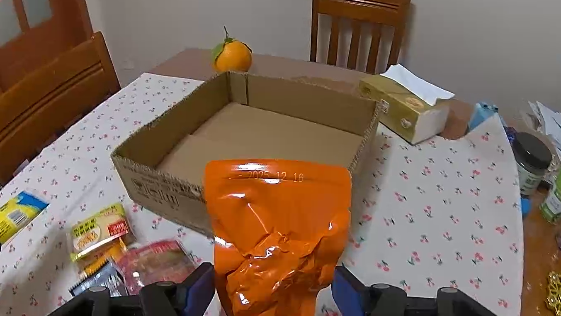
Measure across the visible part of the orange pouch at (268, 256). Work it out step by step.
Real span: about 5.5 cm
Edges: (214, 255), (338, 258)
Span in pixels = sqrt((338 - 214)^2 + (258 - 255)^2) = 124 px
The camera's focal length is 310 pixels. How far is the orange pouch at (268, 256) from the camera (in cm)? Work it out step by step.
Distance from the camera = focal length * real span / span in pixels = 310 * 5.5 / 124 = 13.8 cm
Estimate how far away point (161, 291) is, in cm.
9.1
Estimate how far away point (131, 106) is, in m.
0.551
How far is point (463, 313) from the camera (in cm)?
7.5
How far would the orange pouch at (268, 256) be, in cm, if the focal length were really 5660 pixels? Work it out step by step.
Distance from the camera = focal length * real span / span in pixels = 5660 * 5.5 / 124 = 251.0 cm
